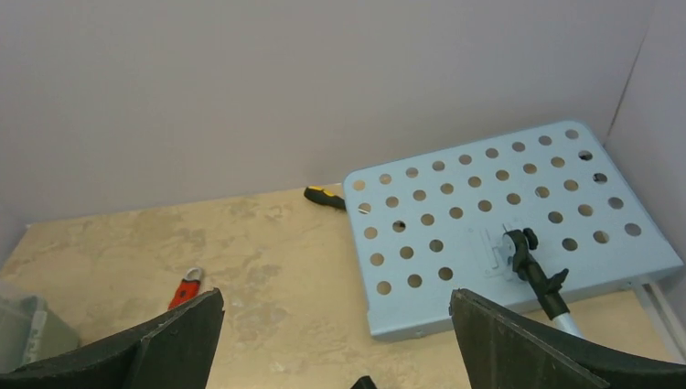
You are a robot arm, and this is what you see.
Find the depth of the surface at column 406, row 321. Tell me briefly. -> The z-distance from the camera to the surface at column 406, row 321 is 510 millimeters.
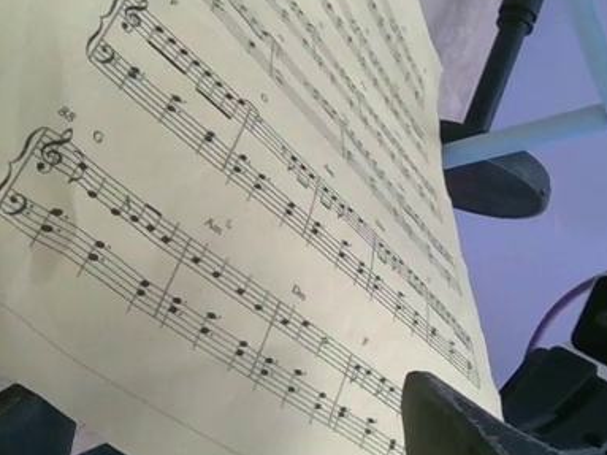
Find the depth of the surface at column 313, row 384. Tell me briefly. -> The z-distance from the camera to the surface at column 313, row 384 is 189 millimeters.
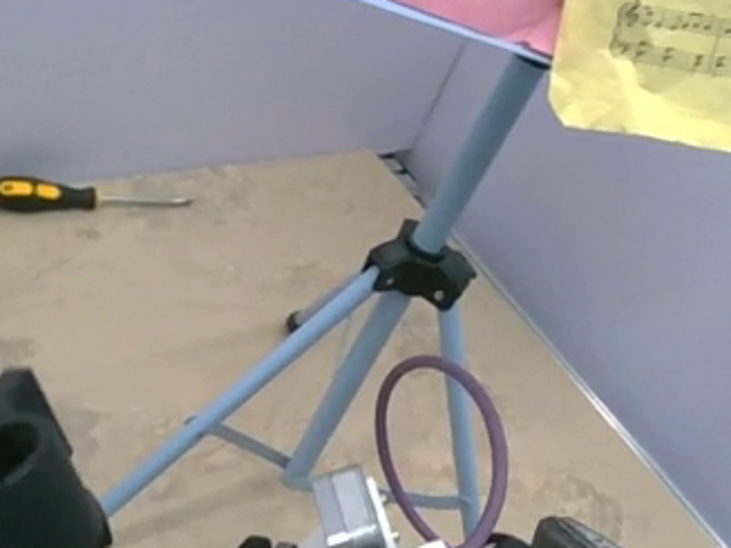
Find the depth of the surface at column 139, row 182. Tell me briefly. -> The z-distance from the camera to the surface at column 139, row 182 is 962 millimeters.
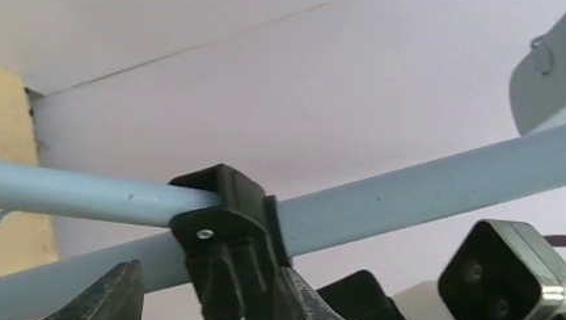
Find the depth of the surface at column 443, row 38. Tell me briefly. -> The z-distance from the camera to the surface at column 443, row 38 is 668 millimeters.
